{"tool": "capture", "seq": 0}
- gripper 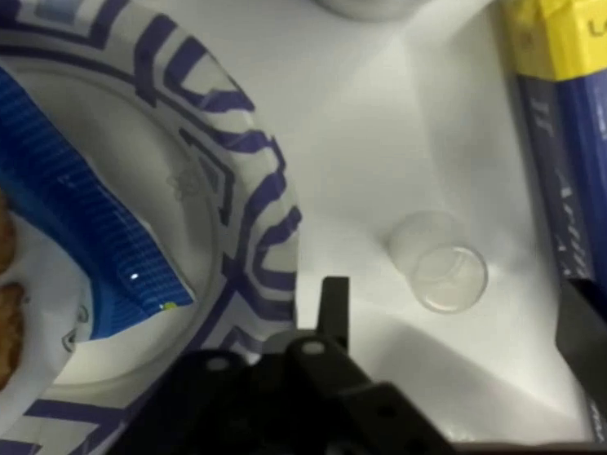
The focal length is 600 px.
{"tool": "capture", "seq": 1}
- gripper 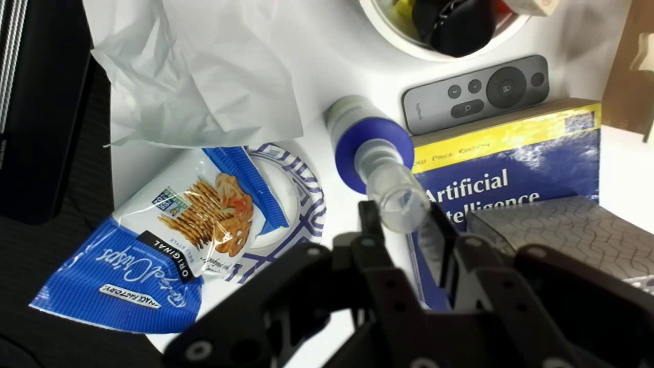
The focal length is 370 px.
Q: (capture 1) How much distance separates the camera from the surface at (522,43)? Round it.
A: The distance between the lens and the surface at (522,43) is 0.35m.
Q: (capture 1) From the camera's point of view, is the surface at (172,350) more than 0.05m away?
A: yes
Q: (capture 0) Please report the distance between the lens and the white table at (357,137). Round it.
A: The image puts the white table at (357,137) at a depth of 0.18m.
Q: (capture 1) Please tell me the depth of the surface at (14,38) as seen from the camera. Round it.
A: Seen from the camera, the surface at (14,38) lies at a depth of 0.32m.
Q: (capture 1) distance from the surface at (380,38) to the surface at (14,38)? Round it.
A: A string stretched from the surface at (380,38) to the surface at (14,38) would measure 0.31m.
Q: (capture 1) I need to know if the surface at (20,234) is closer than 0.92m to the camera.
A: no
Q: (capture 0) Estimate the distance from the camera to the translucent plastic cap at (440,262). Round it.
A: From the lens, the translucent plastic cap at (440,262) is about 0.19m away.
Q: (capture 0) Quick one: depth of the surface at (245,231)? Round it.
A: The image puts the surface at (245,231) at a depth of 0.16m.
